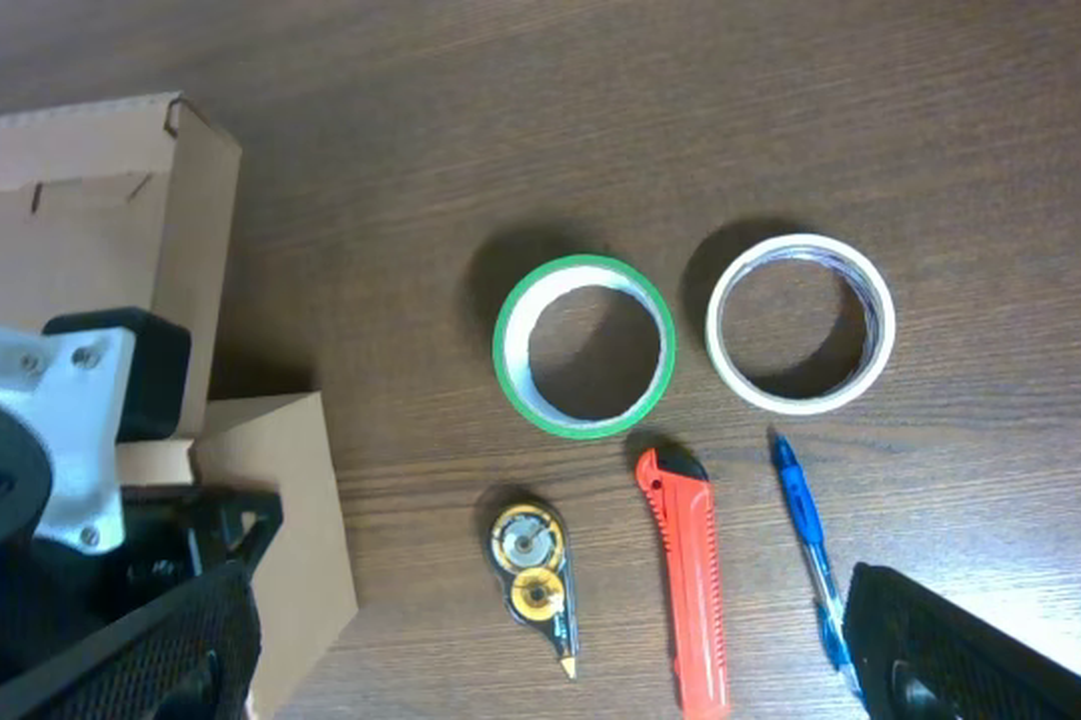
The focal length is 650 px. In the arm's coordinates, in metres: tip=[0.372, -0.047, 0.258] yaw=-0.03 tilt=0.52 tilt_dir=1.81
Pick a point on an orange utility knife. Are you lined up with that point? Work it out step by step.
Orange utility knife: pixel (671, 477)
Spot straight below the gripper: (633, 453)
Offset right in the image ≈ 0.020 m
Offset up in the image ≈ -0.010 m
Image right, in the arm's axes = (cos(yaw), sin(yaw)) = (cos(-0.03), sin(-0.03)) = (1.000, -0.030)
Image up, in the arm's axes = (-sin(yaw), cos(yaw)) = (0.030, 1.000)
Move = offset right × image right + offset up × image up = 0.020 × (1.000, -0.030) + (-0.010) × (0.030, 1.000) = (0.020, -0.011) m
Target = tip + move = (0.372, -0.047) + (0.020, -0.011) = (0.392, -0.058) m
Length of the move = √(0.020² + (-0.011)²) = 0.023 m
Lined up (within 0.02 m)? 0.023 ≥ 0.02, so no
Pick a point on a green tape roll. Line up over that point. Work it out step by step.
Green tape roll: pixel (583, 271)
Spot straight below the gripper: (633, 453)
Offset right in the image ≈ -0.022 m
Offset up in the image ≈ 0.093 m
Image right, in the arm's axes = (cos(yaw), sin(yaw)) = (cos(-0.03), sin(-0.03)) = (1.000, -0.030)
Image up, in the arm's axes = (-sin(yaw), cos(yaw)) = (0.030, 1.000)
Move = offset right × image right + offset up × image up = -0.022 × (1.000, -0.030) + 0.093 × (0.030, 1.000) = (-0.019, 0.094) m
Target = tip + move = (0.372, -0.047) + (-0.019, 0.094) = (0.353, 0.047) m
Length of the move = √((-0.019)² + 0.094²) = 0.096 m
Already lined up (within 0.02 m)? 0.096 ≥ 0.02, so no
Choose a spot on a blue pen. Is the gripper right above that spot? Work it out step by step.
Blue pen: pixel (799, 501)
Spot straight below the gripper: (633, 453)
Offset right in the image ≈ 0.086 m
Offset up in the image ≈ -0.022 m
Image right, in the arm's axes = (cos(yaw), sin(yaw)) = (cos(-0.03), sin(-0.03)) = (1.000, -0.030)
Image up, in the arm's axes = (-sin(yaw), cos(yaw)) = (0.030, 1.000)
Move = offset right × image right + offset up × image up = 0.086 × (1.000, -0.030) + (-0.022) × (0.030, 1.000) = (0.085, -0.025) m
Target = tip + move = (0.372, -0.047) + (0.085, -0.025) = (0.457, -0.072) m
Length of the move = √(0.085² + (-0.025)²) = 0.089 m
Lined up (within 0.02 m)? 0.089 ≥ 0.02, so no
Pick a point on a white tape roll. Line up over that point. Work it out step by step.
White tape roll: pixel (813, 249)
Spot straight below the gripper: (633, 453)
Offset right in the image ≈ 0.093 m
Offset up in the image ≈ 0.107 m
Image right, in the arm's axes = (cos(yaw), sin(yaw)) = (cos(-0.03), sin(-0.03)) = (1.000, -0.030)
Image up, in the arm's axes = (-sin(yaw), cos(yaw)) = (0.030, 1.000)
Move = offset right × image right + offset up × image up = 0.093 × (1.000, -0.030) + 0.107 × (0.030, 1.000) = (0.096, 0.104) m
Target = tip + move = (0.372, -0.047) + (0.096, 0.104) = (0.468, 0.057) m
Length of the move = √(0.096² + 0.104²) = 0.142 m
Already lined up (within 0.02 m)? 0.142 ≥ 0.02, so no
